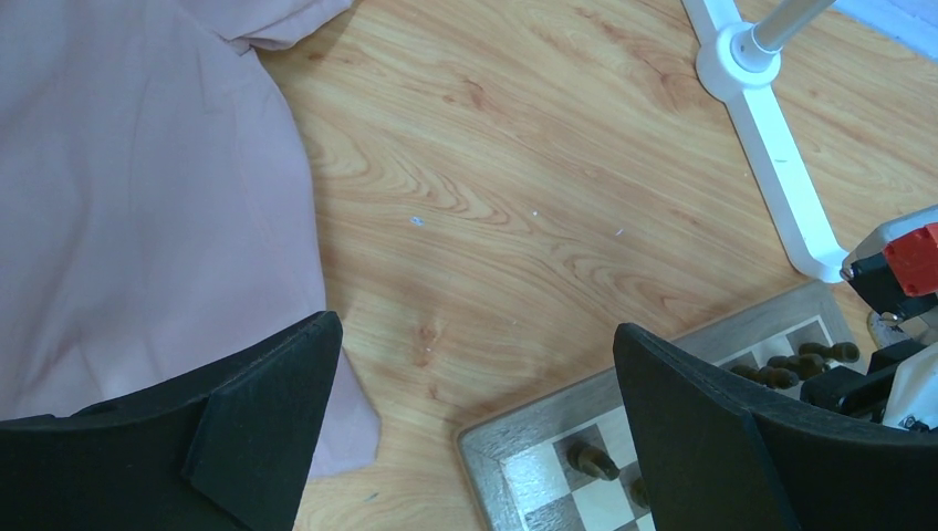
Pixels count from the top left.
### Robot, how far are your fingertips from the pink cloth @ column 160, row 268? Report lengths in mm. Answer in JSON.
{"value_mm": 169}

